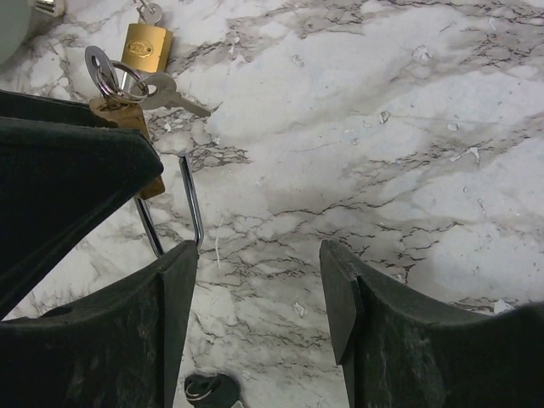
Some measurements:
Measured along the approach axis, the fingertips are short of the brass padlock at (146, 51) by 210 millimetres.
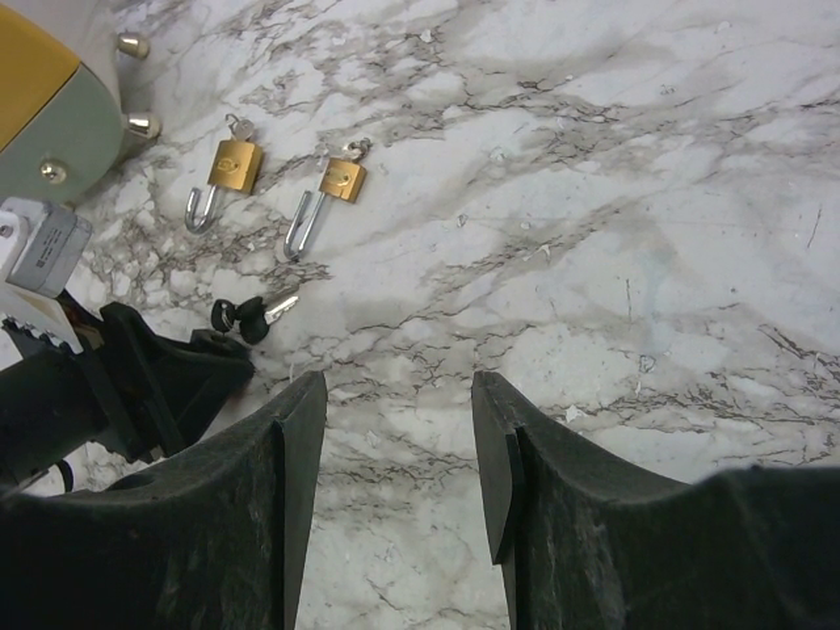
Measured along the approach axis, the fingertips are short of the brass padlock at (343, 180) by 222 millimetres.
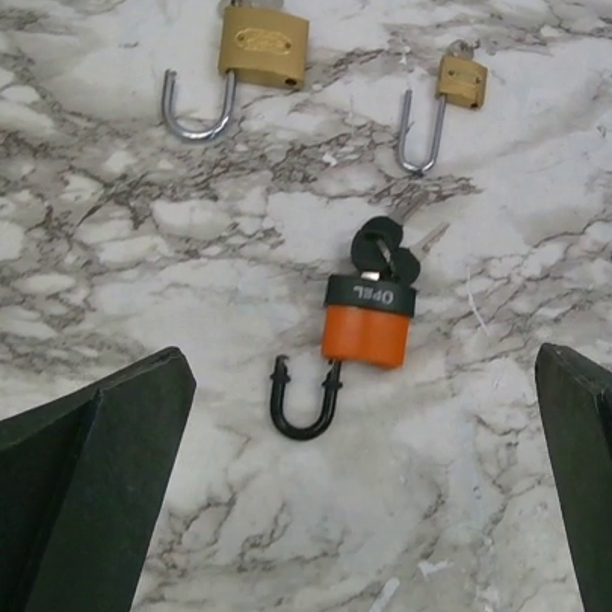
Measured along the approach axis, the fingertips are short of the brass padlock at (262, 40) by 236 millimetres.
